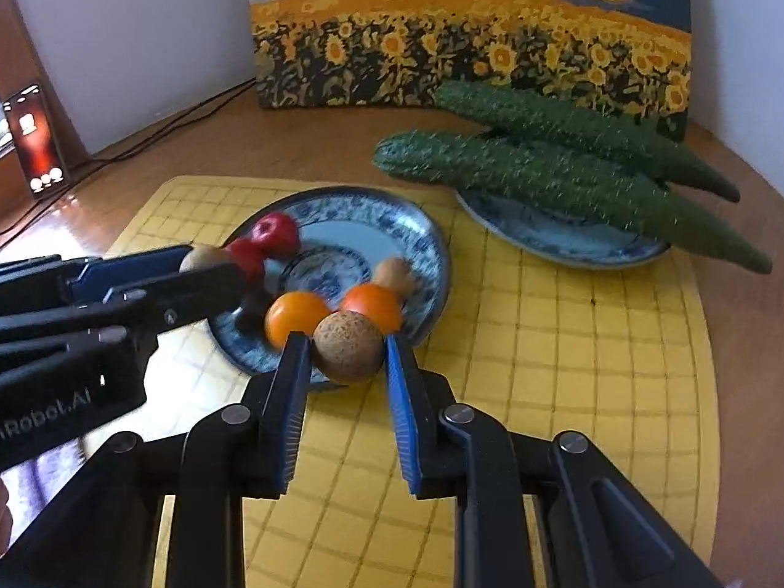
open gripper how much for the small brown fruit @ <347, 341> in cm? Digits only.
2.1
Please report the distance between the lens and the blue-patterned fruit plate @ <559, 238>. I need it in cm. Digits only.
21.0
